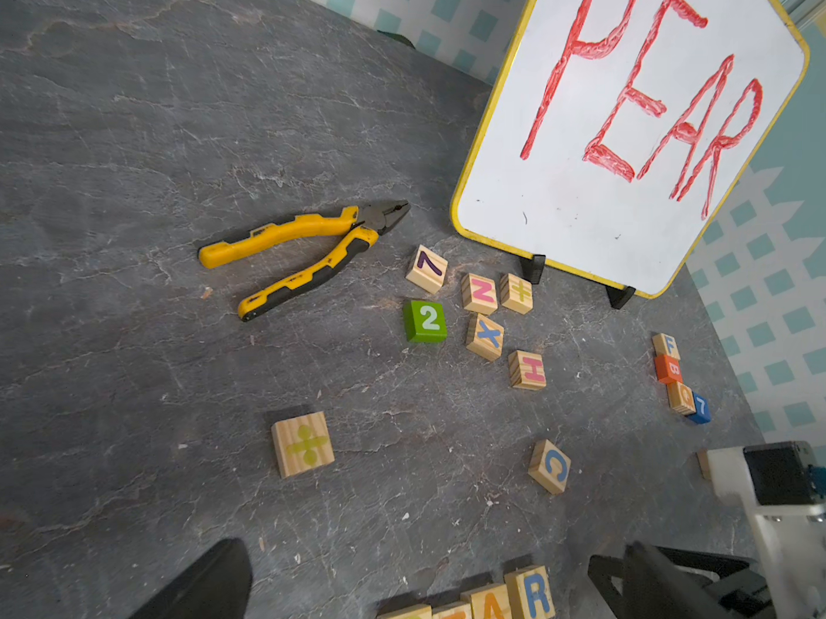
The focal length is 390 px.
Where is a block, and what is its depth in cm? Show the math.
Location: (303, 448)
Endpoints: (275, 451), (329, 438)
Apparent size = √((329 - 275)² + (451 - 438)²) = 56 px
True size ≈ 3.1 cm
Distance from the camera = focal length · true size / apparent size = 390 · 3.1 / 56 = 21.6 cm
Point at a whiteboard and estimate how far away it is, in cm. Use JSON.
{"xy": [632, 71], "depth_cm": 34.5}
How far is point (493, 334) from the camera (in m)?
0.348
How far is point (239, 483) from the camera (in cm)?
22.0
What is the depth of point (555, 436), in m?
0.361
